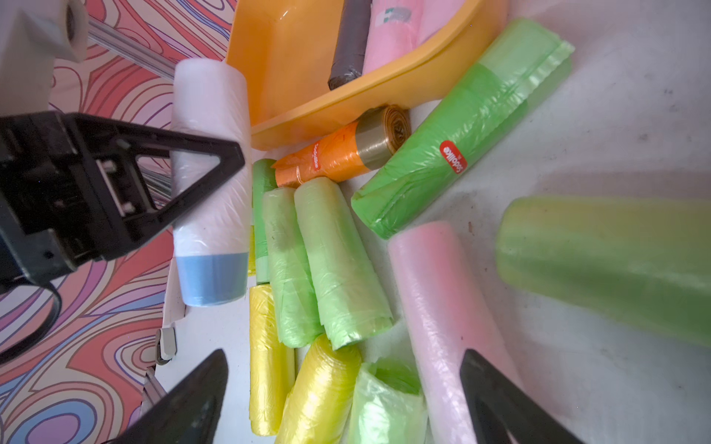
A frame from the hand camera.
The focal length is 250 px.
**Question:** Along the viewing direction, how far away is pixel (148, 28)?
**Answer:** 0.59 meters

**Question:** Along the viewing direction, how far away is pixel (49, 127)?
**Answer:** 0.11 meters

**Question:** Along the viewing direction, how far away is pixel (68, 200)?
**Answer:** 0.12 meters

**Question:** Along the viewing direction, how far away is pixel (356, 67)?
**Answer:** 0.23 meters

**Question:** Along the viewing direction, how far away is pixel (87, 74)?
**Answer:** 0.57 meters

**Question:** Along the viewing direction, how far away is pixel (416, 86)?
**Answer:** 0.18 meters

